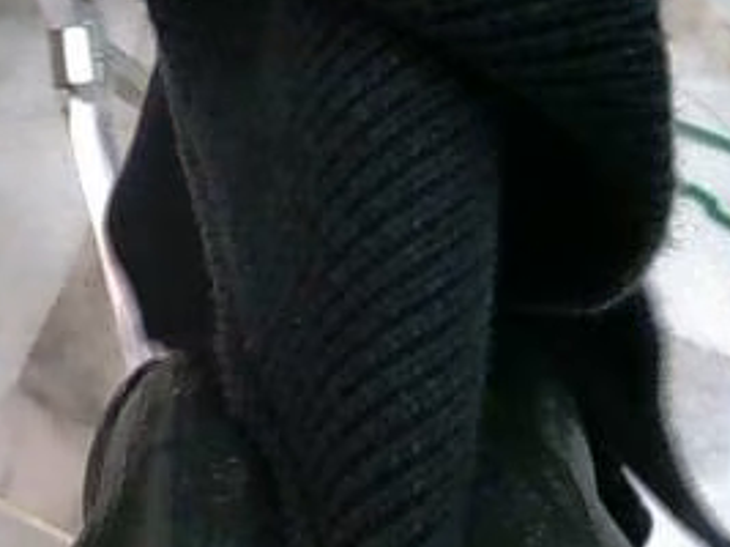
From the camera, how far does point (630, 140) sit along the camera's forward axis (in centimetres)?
6.4

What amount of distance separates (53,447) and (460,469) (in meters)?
0.79

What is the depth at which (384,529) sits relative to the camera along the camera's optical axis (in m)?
0.06

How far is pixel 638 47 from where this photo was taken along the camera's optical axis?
0.06 m

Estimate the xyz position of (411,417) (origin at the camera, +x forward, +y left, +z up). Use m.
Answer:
(0.058, -0.002, -0.008)

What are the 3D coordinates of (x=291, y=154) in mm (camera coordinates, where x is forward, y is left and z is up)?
(61, 4, 7)

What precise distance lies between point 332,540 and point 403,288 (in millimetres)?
14

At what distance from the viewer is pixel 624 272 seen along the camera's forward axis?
7.2cm

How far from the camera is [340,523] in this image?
58 mm

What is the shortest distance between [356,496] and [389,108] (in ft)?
0.07

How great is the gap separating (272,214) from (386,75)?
1.0 centimetres

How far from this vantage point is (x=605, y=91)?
6.2 centimetres

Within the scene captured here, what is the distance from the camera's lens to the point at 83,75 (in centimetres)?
57.4

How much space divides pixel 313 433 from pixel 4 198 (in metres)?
0.94

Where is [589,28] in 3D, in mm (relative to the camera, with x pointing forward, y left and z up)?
(60, -12, 13)

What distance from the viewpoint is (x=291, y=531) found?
60 millimetres

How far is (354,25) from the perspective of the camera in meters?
0.06

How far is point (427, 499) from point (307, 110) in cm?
2.2
